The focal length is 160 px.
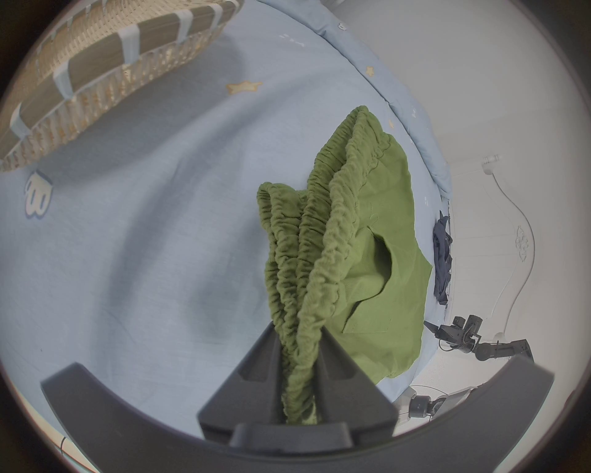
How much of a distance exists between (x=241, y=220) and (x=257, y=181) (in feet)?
0.12

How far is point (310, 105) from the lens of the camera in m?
0.17

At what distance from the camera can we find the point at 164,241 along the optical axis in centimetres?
8.6

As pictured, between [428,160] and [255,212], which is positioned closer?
[255,212]

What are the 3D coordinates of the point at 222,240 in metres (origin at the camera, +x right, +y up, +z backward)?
(-0.052, -0.003, -0.109)

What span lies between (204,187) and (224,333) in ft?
0.36

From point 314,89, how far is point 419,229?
0.42 metres

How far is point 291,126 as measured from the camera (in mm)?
149

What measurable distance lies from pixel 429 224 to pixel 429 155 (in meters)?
0.35

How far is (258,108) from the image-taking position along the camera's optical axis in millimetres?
128

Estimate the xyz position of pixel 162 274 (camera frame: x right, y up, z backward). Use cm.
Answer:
(-8.7, -2.5, -8.4)

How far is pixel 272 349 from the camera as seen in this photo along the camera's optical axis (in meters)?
0.06

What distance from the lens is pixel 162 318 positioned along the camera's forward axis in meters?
0.08

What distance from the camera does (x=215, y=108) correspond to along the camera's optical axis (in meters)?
0.10

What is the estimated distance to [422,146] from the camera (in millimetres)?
506

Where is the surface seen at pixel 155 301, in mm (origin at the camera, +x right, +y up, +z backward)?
(-92, -43, -80)

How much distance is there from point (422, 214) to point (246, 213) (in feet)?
1.73

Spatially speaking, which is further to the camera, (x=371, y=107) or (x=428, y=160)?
(x=428, y=160)

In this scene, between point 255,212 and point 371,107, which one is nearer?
point 255,212

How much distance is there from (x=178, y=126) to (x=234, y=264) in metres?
0.12

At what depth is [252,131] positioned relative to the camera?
124 millimetres

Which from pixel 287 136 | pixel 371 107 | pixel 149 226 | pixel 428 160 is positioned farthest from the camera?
pixel 428 160

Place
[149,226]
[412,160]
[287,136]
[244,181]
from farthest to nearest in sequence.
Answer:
[412,160] > [287,136] > [244,181] > [149,226]
